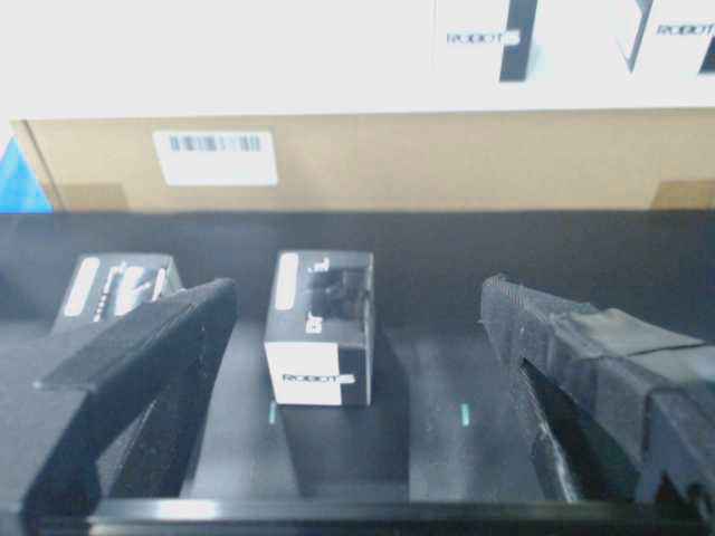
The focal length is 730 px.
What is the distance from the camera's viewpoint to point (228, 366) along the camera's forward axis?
1.276 feet

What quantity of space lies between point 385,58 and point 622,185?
0.550 ft

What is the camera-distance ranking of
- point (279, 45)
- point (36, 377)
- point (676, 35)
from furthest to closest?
point (279, 45) → point (676, 35) → point (36, 377)

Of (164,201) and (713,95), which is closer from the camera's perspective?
(713,95)

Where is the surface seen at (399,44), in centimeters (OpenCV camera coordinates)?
(2.6, -13.1, 40.5)

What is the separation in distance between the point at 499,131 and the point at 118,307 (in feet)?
0.753

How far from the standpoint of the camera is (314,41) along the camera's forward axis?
0.412 metres

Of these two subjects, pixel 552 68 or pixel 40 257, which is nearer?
pixel 552 68

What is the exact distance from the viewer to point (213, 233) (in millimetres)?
459

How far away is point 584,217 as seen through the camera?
45.8cm

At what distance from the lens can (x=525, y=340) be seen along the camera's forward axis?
0.130m

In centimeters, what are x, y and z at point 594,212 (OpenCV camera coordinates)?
(15.3, -4.2, 46.0)

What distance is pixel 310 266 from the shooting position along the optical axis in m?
0.365

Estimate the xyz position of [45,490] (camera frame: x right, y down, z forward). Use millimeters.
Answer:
(-31, 21, 72)

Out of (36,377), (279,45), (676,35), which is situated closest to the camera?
(36,377)

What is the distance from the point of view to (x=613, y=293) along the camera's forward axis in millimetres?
417

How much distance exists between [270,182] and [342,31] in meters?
0.100

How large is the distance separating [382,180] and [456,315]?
0.098 m

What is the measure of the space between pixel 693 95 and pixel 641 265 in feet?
0.342

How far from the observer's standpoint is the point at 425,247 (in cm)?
44.7

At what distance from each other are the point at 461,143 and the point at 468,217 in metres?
0.057

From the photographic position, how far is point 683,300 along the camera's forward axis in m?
0.411

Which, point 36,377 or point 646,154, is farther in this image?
point 646,154
